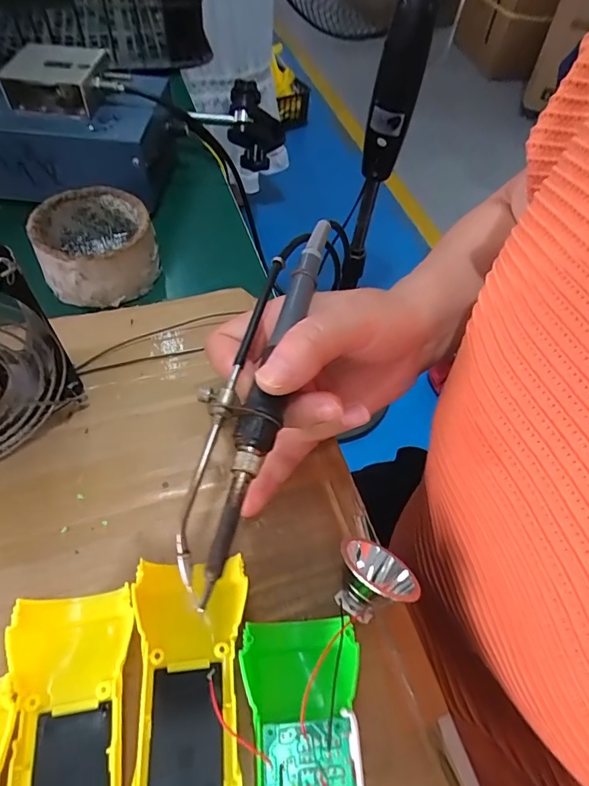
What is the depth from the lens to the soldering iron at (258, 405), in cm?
22.9
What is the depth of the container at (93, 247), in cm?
35.6
